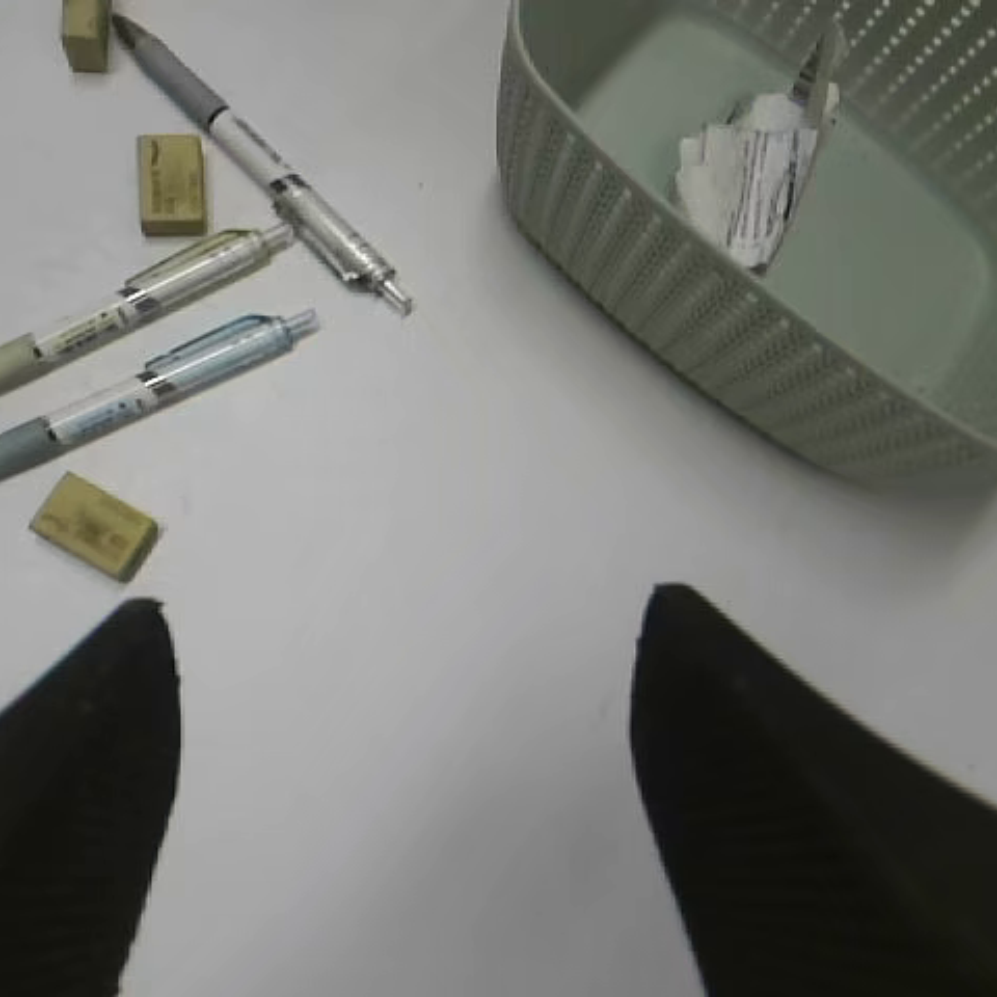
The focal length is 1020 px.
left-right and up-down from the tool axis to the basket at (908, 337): 0.184m to the right, 0.040m down
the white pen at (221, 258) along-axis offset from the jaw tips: 0.242m
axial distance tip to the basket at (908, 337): 0.251m
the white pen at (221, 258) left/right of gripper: left
